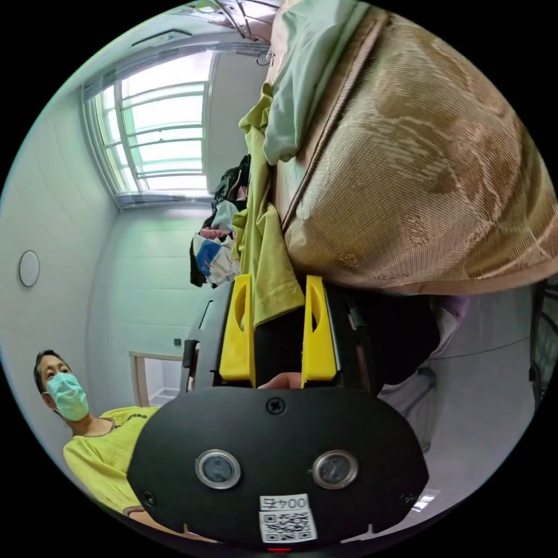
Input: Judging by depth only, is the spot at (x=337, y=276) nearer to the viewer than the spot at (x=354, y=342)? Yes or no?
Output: No.
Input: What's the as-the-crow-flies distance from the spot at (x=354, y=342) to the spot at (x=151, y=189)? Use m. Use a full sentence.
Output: The spot at (x=354, y=342) and the spot at (x=151, y=189) sit about 4.01m from each other.
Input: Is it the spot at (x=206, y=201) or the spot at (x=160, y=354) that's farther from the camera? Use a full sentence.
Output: Depth comparison of the spot at (x=206, y=201) and the spot at (x=160, y=354): the farther is the spot at (x=206, y=201).
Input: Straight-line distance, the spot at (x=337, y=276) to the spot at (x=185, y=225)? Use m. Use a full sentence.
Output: The straight-line distance between the spot at (x=337, y=276) and the spot at (x=185, y=225) is 3.38m.
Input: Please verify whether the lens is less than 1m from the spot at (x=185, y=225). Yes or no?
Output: No.
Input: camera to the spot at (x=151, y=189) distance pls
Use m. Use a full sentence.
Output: The camera's distance to the spot at (x=151, y=189) comes out to 2.37m.
